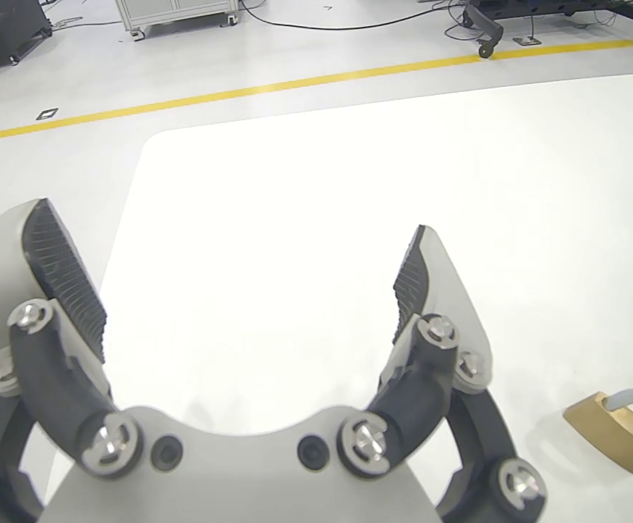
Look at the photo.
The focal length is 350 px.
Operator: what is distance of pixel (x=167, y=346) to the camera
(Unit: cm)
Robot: 25.1
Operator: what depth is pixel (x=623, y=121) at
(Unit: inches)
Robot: 15.6
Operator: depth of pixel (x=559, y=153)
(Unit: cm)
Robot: 36.7
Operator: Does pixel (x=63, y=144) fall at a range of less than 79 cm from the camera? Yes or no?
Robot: no
